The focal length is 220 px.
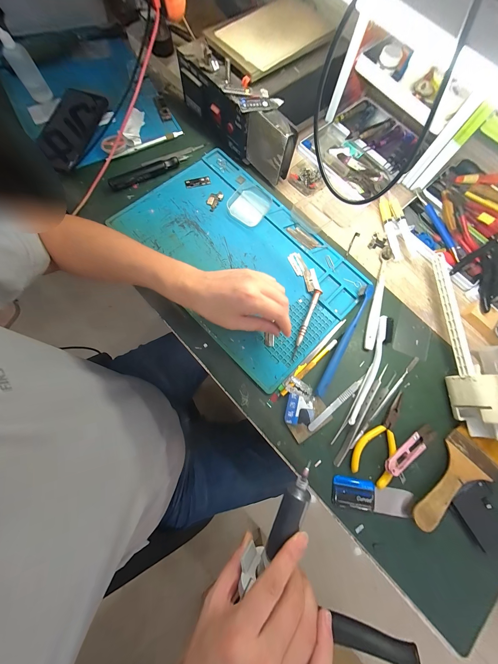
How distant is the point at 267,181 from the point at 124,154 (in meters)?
0.26

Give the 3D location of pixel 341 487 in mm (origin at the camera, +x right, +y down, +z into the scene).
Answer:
(120, 202, 289)

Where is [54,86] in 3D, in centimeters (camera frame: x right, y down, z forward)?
(-37.4, -47.3, 42.9)

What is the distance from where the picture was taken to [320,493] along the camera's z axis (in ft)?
0.95

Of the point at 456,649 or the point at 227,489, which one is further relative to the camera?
the point at 227,489

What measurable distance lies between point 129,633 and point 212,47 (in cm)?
167.6

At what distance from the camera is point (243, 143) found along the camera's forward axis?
14.99 inches

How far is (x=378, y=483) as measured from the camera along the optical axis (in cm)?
29.0

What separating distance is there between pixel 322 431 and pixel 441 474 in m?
0.16

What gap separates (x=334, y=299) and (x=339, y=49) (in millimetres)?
388

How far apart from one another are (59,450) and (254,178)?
483 mm

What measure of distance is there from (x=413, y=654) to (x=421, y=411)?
9.18 inches

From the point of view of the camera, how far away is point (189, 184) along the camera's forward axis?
396mm

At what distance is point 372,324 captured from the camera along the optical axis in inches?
13.55

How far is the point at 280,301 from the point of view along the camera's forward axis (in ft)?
0.89

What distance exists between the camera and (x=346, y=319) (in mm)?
346

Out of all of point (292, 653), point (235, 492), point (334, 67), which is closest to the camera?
point (292, 653)

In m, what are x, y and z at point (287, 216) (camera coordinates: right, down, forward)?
(0.067, -0.200, 0.386)

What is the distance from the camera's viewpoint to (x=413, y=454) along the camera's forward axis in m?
0.30

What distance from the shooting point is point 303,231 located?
382mm

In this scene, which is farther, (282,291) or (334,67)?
(334,67)

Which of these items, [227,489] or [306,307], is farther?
[227,489]

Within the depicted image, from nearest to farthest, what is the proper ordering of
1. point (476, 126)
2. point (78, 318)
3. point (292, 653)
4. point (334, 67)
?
point (292, 653)
point (476, 126)
point (334, 67)
point (78, 318)
